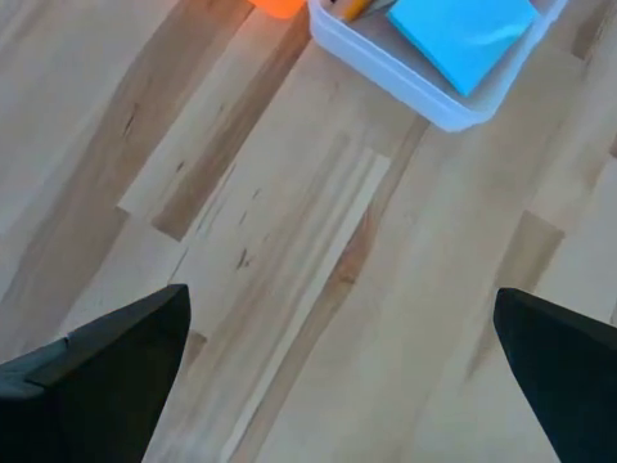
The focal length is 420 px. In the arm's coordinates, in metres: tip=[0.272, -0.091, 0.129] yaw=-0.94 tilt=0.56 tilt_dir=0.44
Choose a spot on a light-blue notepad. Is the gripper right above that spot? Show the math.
Light-blue notepad: at (462, 32)
Going straight down, the gripper lands at: (302, 314)
Error right in the picture ≈ 0.102 m
Error up in the picture ≈ 0.182 m
Picture right, in the arm's axes = (cos(yaw), sin(yaw)) = (cos(-0.94), sin(-0.94)) = (0.590, -0.808)
Picture up, in the arm's axes = (-sin(yaw), cos(yaw)) = (0.808, 0.590)
Move = error right * picture right + error up * picture up = 0.102 * (0.590, -0.808) + 0.182 * (0.808, 0.590) = (0.207, 0.025) m
New position = tip + move = (0.272, -0.091) + (0.207, 0.025) = (0.479, -0.066) m
Distance to move = sqrt(0.207^2 + 0.025^2) = 0.209 m
Lined up (within 0.02 m)? 0.209 >= 0.02, so no
